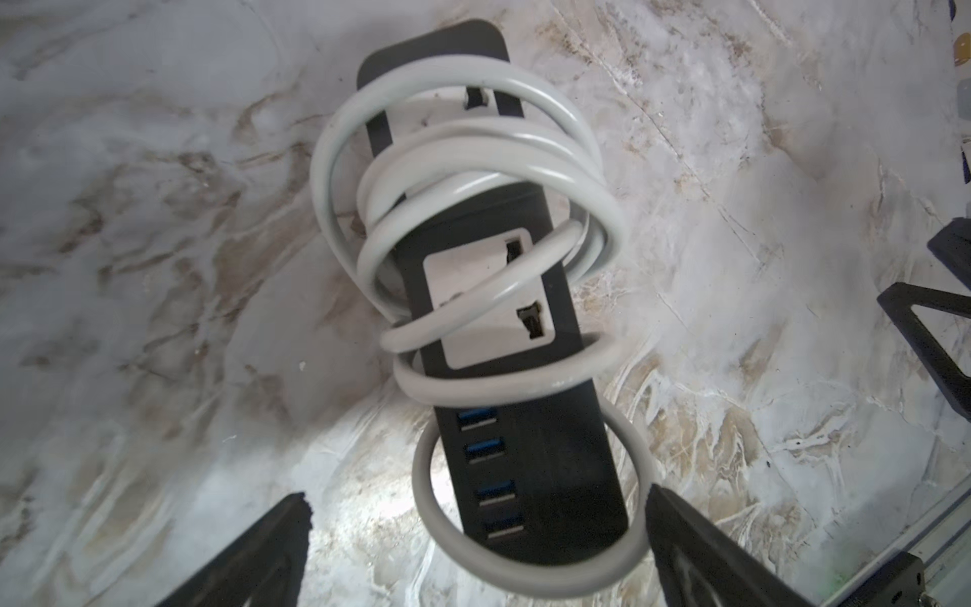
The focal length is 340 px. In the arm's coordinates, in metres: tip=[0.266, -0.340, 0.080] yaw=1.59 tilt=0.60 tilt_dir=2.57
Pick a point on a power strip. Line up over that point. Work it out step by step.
Power strip: at (557, 461)
Spot straight below the gripper: (476, 502)
Error right in the image ≈ 0.022 m
Error up in the image ≈ 0.011 m
Image right, in the arm's axes = (cos(yaw), sin(yaw)) = (cos(1.59), sin(1.59)) = (-0.019, 1.000)
Image up, in the arm's axes = (-sin(yaw), cos(yaw)) = (-1.000, -0.019)
Move = error right * image right + error up * image up = 0.022 * (-0.019, 1.000) + 0.011 * (-1.000, -0.019) = (-0.011, 0.022) m
New position = tip + move = (0.266, -0.340) + (-0.011, 0.022) = (0.255, -0.318) m
Distance to move = sqrt((-0.011)^2 + 0.022^2) = 0.025 m
Lined up before the move (within 0.02 m)? 0.025 >= 0.02, so no
